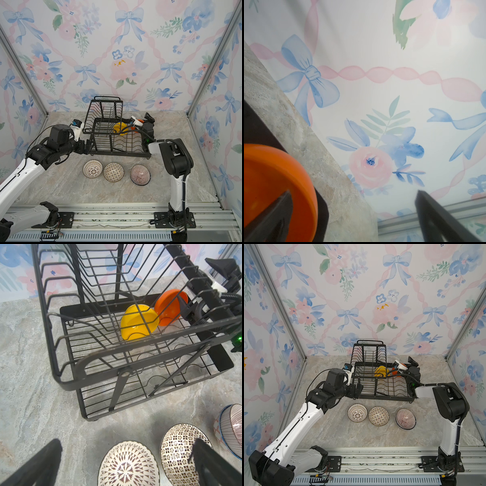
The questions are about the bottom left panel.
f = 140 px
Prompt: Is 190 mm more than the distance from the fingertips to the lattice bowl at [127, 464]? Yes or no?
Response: No.

